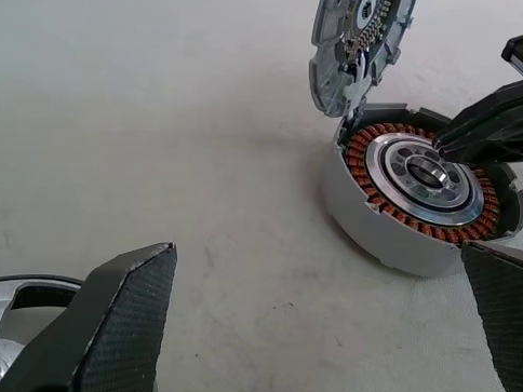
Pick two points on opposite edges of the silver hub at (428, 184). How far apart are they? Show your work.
Actual span ≈ 6.0 cm
Edges: (370, 144), (476, 217)
Span in the image = √((476 − 370)² + (217 − 144)²) = 129 px
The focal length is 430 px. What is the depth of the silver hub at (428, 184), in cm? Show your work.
Depth = focal length × actual span / span in the image = 430 × 6.0 / 129 = 20.0 cm
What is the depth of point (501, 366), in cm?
8.5
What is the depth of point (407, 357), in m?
0.168
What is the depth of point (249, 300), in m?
0.171
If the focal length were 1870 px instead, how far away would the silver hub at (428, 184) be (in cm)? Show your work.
Depth = focal length × actual span / span in the image = 1870 × 6.0 / 129 = 87.0 cm
